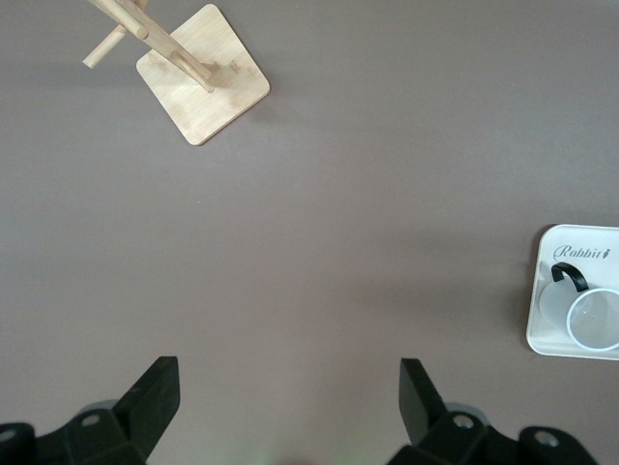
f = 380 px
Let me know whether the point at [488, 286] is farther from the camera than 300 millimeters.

Yes.

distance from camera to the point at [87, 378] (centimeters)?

68.6 centimeters.

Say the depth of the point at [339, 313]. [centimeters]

64.3 centimeters.

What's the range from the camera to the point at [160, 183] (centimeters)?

62.9 centimeters.

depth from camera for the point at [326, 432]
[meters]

0.676 meters.

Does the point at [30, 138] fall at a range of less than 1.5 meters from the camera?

Yes.

